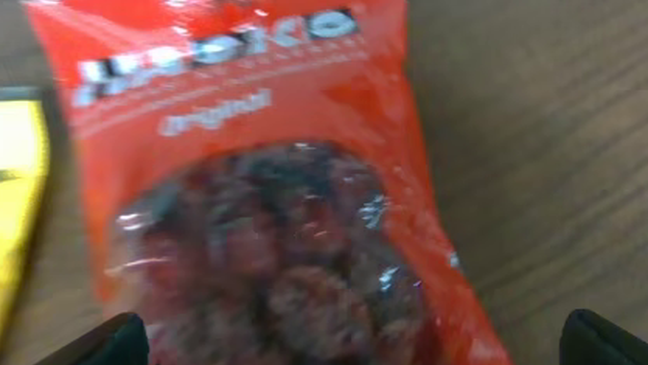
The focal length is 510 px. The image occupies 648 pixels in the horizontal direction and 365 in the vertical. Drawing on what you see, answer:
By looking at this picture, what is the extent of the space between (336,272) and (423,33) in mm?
98

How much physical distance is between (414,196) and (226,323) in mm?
57

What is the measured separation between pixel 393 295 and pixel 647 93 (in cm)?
11.4

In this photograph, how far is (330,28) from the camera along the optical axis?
0.509 ft

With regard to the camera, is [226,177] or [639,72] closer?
[226,177]

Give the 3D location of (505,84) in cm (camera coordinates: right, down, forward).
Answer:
(6.2, -3.3, 16.7)

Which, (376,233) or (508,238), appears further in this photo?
(508,238)

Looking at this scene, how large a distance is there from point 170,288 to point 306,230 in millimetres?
35

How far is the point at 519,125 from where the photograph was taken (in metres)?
0.162

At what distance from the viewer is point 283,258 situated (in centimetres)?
12.3

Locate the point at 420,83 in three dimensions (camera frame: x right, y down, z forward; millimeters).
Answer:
(33, -34, 170)

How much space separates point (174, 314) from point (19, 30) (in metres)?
0.137

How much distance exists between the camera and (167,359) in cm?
11.9

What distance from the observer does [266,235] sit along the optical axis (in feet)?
0.411

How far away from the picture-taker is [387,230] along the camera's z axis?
4.97 inches

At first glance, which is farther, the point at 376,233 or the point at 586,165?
the point at 586,165

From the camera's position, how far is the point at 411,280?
122 millimetres

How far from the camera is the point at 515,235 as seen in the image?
0.493 feet

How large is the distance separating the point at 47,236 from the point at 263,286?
3.33 inches

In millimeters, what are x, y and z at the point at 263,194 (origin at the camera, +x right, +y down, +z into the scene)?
(-15, 3, 129)

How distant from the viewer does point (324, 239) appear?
4.90 inches
